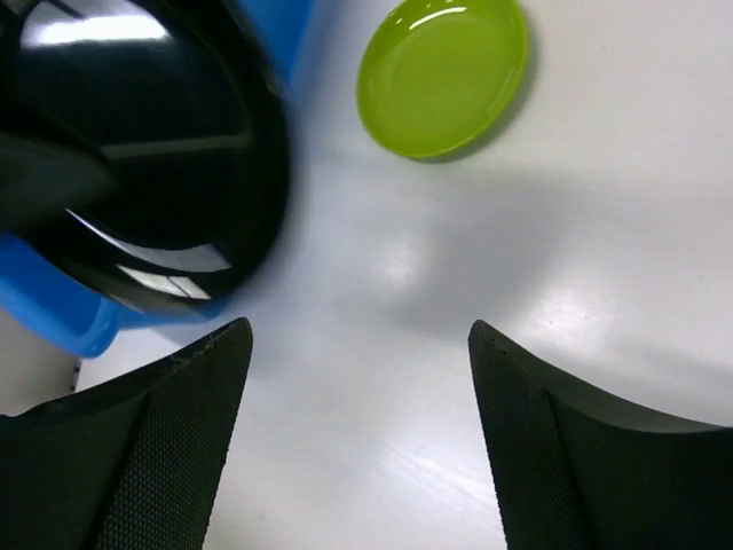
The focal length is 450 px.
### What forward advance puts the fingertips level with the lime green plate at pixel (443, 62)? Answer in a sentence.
The gripper's remaining advance to be level with the lime green plate at pixel (443, 62) is 29.2 centimeters.

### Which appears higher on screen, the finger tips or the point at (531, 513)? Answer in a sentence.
The finger tips are higher in the frame.

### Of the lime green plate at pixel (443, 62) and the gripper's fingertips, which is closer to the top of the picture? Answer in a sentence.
The lime green plate at pixel (443, 62) is closer to the top edge than the gripper's fingertips.

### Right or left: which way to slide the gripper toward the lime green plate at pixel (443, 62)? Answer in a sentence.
To center on the lime green plate at pixel (443, 62), the arm must translate right.

